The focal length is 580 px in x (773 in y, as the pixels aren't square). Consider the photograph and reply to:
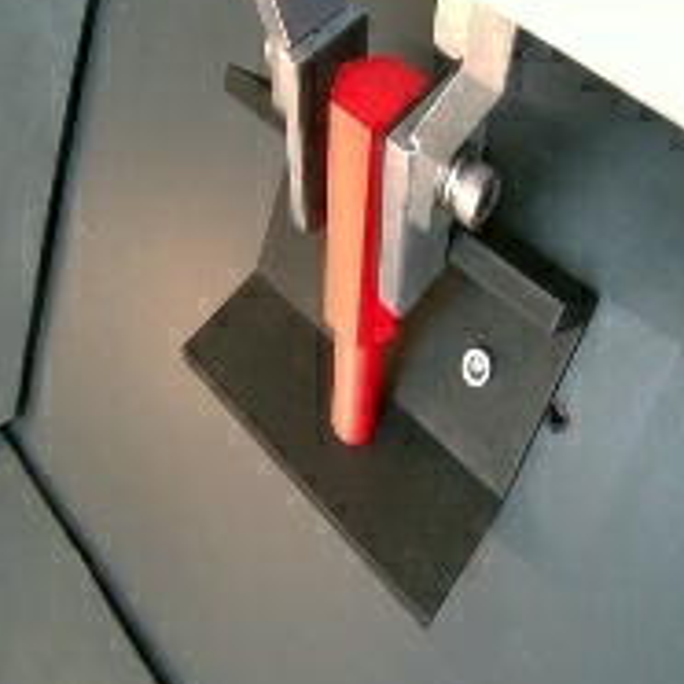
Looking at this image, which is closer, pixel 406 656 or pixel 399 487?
pixel 399 487

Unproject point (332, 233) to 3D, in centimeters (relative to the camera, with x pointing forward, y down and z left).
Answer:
(15.0, -2.1, 0.2)

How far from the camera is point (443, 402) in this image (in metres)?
0.20

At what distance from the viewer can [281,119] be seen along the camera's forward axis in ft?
0.57

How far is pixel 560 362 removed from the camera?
17.4 cm

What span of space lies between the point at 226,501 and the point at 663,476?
0.18m

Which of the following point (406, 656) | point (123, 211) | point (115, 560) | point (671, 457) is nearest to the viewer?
point (671, 457)

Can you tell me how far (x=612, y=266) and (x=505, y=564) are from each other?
0.267 feet

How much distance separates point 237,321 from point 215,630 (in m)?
0.12

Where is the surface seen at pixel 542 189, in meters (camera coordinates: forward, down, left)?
(0.181, -0.036, -0.063)

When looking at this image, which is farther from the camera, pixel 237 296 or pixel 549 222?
pixel 237 296

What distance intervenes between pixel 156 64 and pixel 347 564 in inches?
7.67

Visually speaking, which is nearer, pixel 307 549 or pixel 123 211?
pixel 307 549

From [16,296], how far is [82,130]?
8.6 centimetres

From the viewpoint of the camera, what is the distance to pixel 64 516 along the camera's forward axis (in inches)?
13.55

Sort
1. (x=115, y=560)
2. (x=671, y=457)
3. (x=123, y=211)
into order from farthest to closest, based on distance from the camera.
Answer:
(x=115, y=560) → (x=123, y=211) → (x=671, y=457)

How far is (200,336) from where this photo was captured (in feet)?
0.73

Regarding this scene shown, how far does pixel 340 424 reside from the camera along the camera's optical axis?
0.639 ft

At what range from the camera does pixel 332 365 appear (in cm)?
21.4

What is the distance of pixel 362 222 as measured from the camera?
139 millimetres

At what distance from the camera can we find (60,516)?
346 mm

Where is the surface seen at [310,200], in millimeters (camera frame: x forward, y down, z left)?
(146, -27, 8)

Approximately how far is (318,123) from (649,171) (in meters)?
0.10
